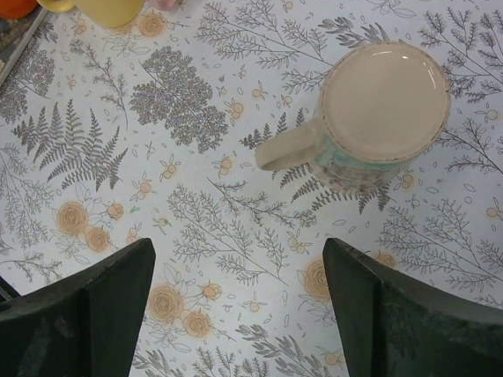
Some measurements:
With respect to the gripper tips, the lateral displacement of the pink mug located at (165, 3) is 76 mm to the left.
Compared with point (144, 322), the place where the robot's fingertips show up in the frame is higher.
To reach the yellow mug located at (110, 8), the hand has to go left.
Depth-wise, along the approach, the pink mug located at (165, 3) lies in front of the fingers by 310 mm.
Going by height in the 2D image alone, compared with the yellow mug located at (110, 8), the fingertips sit lower.
